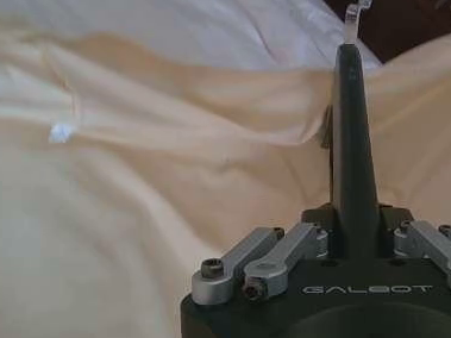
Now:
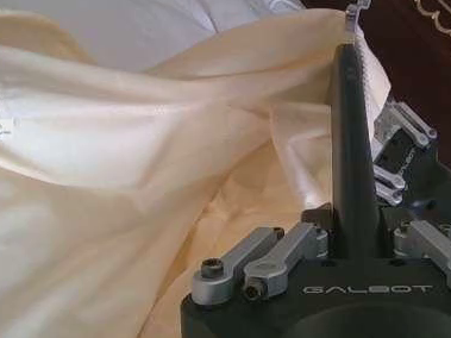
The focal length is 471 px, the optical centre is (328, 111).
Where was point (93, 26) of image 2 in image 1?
[161, 45]
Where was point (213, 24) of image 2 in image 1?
[263, 41]
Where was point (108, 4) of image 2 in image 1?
[171, 22]
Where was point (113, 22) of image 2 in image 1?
[177, 40]
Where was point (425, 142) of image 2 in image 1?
moved
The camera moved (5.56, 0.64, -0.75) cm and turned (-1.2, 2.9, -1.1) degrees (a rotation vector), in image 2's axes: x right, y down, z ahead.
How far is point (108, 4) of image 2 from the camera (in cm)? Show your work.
Match in image 1: (171, 22)
Lens distortion: small
Without the rotation = (171, 22) rotated by (1.2, -2.9, 1.1) degrees = (145, 7)
Parallax in x = 145 - 108 = 37 px
Pixels from centre = 145 - 328 = -183 px
Depth = (focal length * move right - pixels from centre * move ahead) / parallax = (471 * 5.56 - (-183) * (-0.75)) / 37 = (2618.76 - 137.25) / 37 = 2481.51 / 37 = 67.1 cm
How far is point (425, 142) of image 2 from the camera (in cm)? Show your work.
Match in image 1: it moved, so can't triangulate
Estimated depth ≈ 37.9 cm
